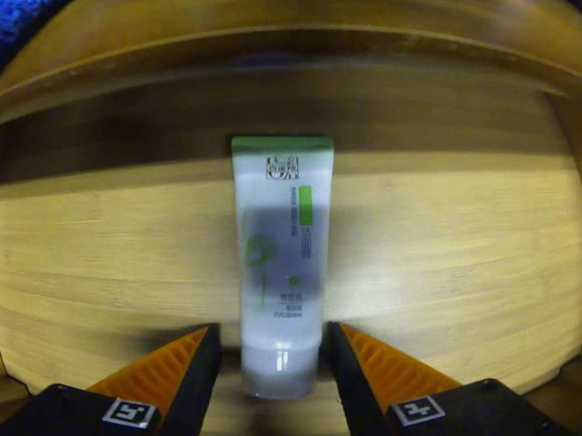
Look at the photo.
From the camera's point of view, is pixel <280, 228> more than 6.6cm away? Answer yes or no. yes
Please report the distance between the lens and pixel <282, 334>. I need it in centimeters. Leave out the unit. 13.0
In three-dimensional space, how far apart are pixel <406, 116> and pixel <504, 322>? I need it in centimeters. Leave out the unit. 16.4
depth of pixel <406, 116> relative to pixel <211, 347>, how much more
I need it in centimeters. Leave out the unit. 4.2
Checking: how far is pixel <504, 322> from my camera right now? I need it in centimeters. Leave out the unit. 14.6
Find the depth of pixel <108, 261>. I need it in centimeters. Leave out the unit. 15.5
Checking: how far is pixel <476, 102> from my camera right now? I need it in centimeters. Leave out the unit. 17.3
